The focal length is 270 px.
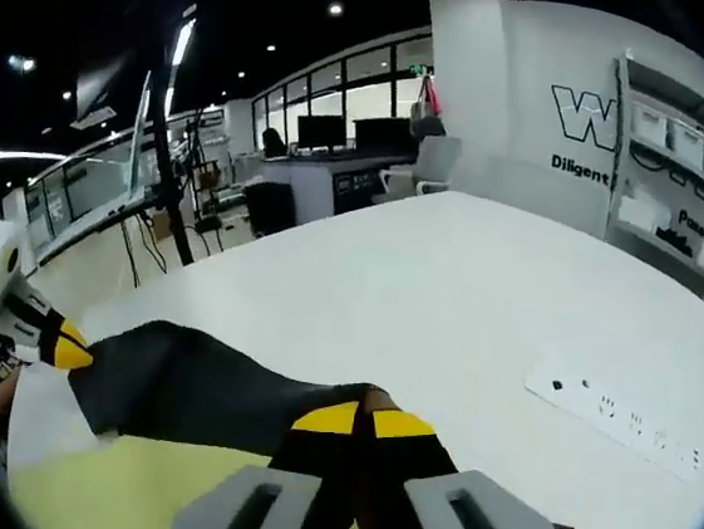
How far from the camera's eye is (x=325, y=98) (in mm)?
3855

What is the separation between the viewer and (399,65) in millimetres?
2756

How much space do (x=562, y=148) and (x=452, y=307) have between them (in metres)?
2.270

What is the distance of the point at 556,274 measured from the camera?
0.321m

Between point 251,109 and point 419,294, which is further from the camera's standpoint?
point 251,109

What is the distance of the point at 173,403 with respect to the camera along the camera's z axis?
0.467ft

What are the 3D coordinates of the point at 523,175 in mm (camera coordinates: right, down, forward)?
(538, -294, 677)

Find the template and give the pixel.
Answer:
(131, 504)

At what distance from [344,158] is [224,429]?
2068 mm

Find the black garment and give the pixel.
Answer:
(193,391)

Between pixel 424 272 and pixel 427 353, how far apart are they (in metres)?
0.145

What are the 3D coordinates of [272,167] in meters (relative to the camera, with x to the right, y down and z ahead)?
(-0.759, -0.939, 2.354)

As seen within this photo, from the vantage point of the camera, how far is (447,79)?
1817 millimetres

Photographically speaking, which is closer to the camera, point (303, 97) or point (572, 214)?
point (572, 214)

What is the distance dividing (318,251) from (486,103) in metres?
2.171

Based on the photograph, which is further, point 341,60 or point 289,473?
point 341,60

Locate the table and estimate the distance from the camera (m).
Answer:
[444,297], 0.284 m

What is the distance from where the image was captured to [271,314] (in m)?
0.267

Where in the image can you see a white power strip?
[630, 416]

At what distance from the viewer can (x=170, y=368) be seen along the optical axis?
0.165 meters

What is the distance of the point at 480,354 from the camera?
20.2 cm
